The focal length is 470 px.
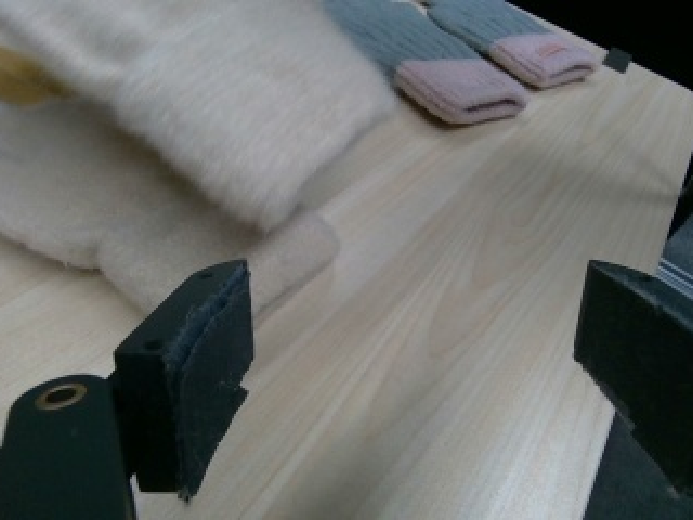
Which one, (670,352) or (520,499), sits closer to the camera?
(670,352)

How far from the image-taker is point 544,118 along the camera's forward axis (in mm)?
309

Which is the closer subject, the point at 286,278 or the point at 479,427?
the point at 479,427

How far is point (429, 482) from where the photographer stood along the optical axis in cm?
14.4

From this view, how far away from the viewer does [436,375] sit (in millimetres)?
168

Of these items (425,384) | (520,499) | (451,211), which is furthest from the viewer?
(451,211)

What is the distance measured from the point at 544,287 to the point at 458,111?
113mm

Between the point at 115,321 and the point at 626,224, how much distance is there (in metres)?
0.249

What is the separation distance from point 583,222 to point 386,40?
0.583 feet

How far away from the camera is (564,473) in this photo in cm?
15.2

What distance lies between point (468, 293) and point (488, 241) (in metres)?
0.036

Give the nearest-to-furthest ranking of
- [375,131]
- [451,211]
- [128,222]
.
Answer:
1. [128,222]
2. [451,211]
3. [375,131]

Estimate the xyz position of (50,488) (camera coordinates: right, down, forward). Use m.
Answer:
(-0.031, 0.024, 0.051)

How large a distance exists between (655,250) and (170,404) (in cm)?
25.5

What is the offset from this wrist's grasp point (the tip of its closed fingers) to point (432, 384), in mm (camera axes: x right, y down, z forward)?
(14, 37, 53)

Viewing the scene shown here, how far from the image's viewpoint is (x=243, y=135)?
16.1 centimetres

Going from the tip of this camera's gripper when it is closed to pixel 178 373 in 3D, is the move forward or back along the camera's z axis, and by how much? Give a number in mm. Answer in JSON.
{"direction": "back", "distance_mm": 45}

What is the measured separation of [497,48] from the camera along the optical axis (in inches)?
13.46

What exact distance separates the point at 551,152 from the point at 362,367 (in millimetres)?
197

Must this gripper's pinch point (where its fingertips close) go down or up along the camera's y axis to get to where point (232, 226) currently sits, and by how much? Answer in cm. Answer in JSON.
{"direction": "up", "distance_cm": 2.1}

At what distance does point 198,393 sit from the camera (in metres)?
0.074

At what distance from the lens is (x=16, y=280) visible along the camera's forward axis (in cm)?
16.6

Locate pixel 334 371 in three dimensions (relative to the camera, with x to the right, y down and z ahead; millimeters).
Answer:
(-4, 39, 163)

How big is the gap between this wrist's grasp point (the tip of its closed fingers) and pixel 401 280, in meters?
0.082

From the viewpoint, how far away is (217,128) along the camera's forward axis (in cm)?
16.0

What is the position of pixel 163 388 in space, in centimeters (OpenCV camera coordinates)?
(-2.5, 1.8, 6.7)

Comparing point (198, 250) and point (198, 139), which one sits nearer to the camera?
point (198, 139)
